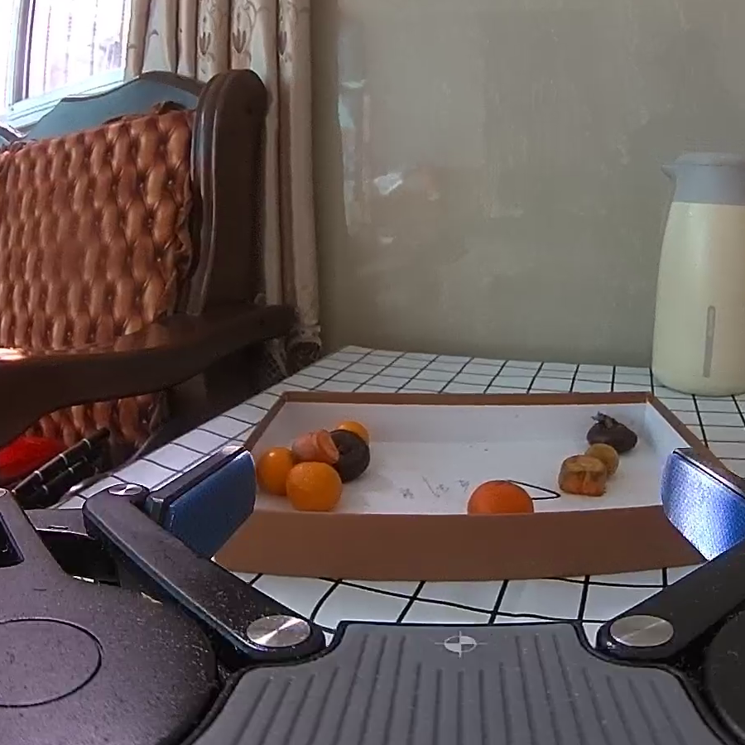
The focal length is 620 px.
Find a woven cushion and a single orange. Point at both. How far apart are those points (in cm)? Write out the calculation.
Woven cushion: pixel (31, 246), depth ~ 83.5 cm
Single orange: pixel (501, 497), depth ~ 38.4 cm
Difference in the image plane ~ 75.9 cm
Depth difference = 83.5 - 38.4 = 45.1 cm
Distance = sqrt(difference in the image plane**2 + depth difference**2) = sqrt(75.9**2 + 45.1**2) = 88.3 cm
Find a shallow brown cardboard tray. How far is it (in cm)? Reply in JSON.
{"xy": [461, 546], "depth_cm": 33.9}
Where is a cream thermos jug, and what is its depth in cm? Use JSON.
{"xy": [709, 277], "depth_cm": 64.4}
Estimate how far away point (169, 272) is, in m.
0.744
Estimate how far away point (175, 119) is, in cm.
77.5
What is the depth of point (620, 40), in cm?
76.0
